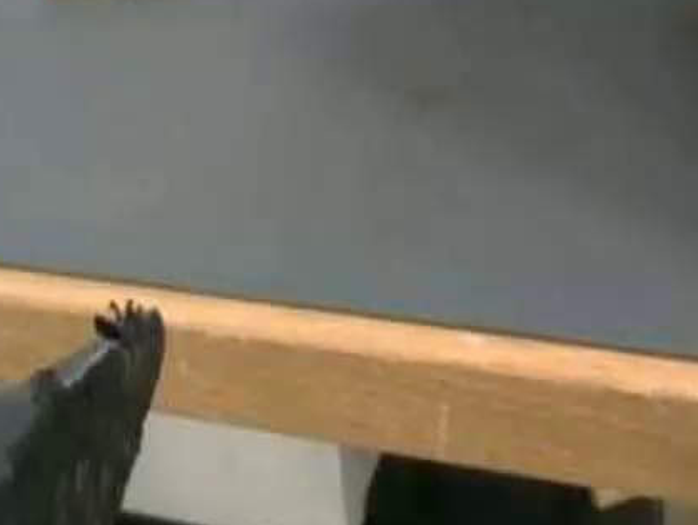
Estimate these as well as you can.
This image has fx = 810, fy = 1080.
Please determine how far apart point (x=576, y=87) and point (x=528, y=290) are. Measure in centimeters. 12.6 centimeters
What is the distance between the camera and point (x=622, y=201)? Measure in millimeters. 251 millimeters
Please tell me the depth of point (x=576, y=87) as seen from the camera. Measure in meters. 0.324 meters
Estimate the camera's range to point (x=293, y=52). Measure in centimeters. 38.1 centimeters
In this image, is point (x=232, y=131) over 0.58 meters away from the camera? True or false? false
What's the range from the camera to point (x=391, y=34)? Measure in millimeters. 388 millimeters
